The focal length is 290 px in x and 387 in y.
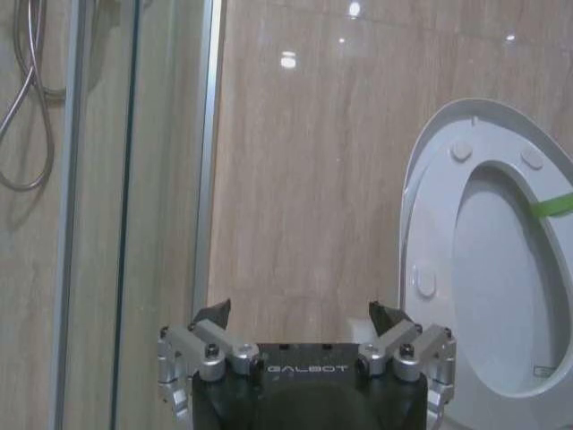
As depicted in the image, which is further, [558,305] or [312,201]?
[312,201]

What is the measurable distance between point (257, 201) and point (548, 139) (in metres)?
0.635

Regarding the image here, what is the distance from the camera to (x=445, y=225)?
493 millimetres

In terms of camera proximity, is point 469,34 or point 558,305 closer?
point 558,305

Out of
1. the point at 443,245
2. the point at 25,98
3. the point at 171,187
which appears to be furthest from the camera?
the point at 25,98

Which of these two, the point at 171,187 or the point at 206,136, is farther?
the point at 206,136

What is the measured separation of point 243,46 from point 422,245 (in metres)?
0.626

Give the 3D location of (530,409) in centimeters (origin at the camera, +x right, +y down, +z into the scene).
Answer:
(37.9, 22.6, 45.0)

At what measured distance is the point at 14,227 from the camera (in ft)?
2.491

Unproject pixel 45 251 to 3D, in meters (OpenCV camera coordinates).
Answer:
(-0.637, 0.066, 0.756)

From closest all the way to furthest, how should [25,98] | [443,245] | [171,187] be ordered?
[443,245], [171,187], [25,98]

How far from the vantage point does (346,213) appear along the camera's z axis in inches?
31.64

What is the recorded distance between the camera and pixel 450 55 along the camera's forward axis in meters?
0.823

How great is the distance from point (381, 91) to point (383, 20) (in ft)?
0.514

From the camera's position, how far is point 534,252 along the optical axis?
1.717ft

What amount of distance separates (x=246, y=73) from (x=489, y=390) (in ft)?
2.481

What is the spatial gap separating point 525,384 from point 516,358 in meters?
0.033

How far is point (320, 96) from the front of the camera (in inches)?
31.99

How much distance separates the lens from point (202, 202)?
2.534 feet

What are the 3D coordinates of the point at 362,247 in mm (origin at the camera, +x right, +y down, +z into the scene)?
(202, 62, 801)

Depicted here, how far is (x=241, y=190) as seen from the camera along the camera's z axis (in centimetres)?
80.4

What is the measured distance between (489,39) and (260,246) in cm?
79.0

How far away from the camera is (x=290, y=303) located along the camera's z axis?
2.600 feet
